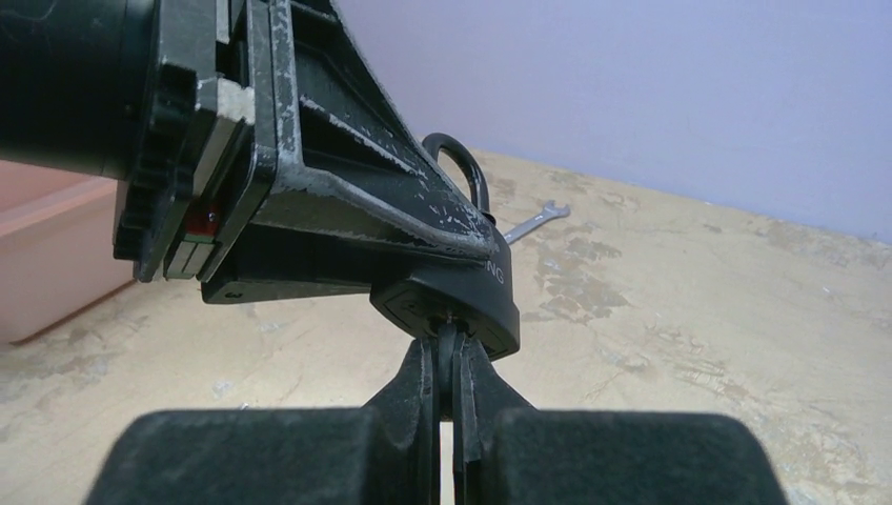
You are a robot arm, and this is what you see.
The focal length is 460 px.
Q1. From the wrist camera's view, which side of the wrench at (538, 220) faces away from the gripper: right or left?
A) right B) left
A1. A) right

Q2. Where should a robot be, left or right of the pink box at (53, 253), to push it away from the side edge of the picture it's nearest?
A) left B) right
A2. A) left

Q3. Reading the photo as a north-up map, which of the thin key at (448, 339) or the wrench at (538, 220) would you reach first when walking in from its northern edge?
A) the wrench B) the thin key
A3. A) the wrench

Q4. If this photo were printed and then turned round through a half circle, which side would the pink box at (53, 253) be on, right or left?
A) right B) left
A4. A) right

